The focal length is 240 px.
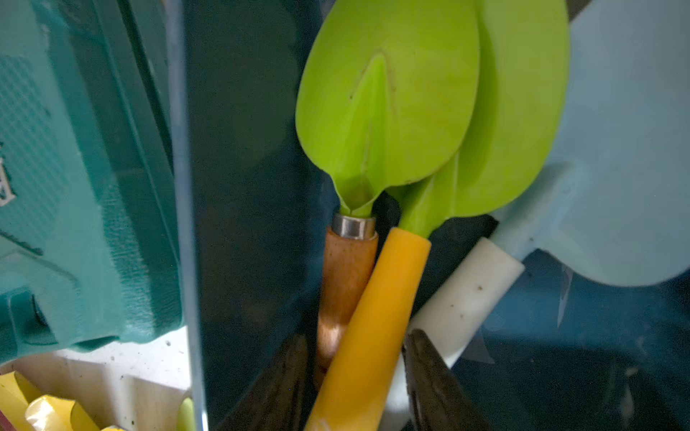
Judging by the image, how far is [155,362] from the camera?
0.603 ft

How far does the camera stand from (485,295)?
0.304 feet

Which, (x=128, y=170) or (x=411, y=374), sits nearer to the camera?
(x=411, y=374)

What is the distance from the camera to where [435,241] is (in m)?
0.11

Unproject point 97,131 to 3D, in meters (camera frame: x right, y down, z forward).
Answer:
(-0.101, -0.029, 0.096)

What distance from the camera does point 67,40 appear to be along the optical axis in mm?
92

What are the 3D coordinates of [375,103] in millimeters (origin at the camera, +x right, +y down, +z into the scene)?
(10, -37, 91)

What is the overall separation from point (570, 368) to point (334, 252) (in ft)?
0.36

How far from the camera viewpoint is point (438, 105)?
87mm

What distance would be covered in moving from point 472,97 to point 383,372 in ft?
0.31

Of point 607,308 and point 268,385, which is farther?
point 607,308

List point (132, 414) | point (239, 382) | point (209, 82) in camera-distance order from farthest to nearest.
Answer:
1. point (132, 414)
2. point (239, 382)
3. point (209, 82)

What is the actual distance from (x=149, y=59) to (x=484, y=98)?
0.15 m

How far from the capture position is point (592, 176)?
86 mm

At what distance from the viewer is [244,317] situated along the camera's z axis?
0.292ft

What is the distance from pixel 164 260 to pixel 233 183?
57 millimetres

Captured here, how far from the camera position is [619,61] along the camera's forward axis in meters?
0.08

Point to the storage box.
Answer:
[253,261]
